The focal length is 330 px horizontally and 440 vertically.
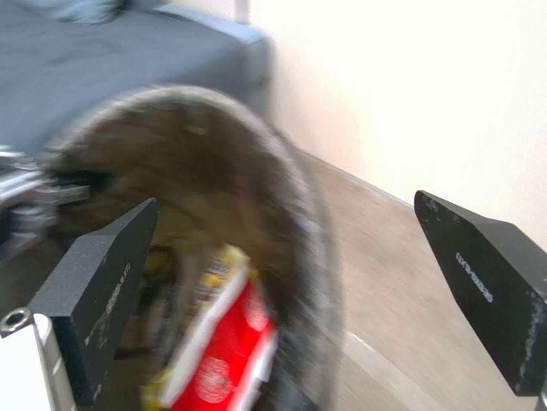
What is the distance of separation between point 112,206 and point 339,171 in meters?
0.859

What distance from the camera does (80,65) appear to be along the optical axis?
81.2cm

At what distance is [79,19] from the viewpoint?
1.075m

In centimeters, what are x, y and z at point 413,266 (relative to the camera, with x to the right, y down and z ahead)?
(34.5, 11.3, 82.1)

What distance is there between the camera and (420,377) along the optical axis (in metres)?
0.635

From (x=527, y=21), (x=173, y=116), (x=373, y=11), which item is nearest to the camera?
(x=173, y=116)

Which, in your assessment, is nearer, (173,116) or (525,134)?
(173,116)

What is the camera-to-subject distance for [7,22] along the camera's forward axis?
1033mm

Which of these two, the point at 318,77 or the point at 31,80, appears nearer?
the point at 31,80

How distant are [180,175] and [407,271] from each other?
658 millimetres

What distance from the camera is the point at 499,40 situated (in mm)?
694

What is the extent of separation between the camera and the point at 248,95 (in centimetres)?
110.8

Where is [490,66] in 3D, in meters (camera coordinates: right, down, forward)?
(0.469, -0.226, 0.720)

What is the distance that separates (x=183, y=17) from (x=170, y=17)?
0.142ft

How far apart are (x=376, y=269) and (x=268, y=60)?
2.011 ft

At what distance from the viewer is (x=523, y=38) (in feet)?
2.201

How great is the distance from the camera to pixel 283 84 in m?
1.085
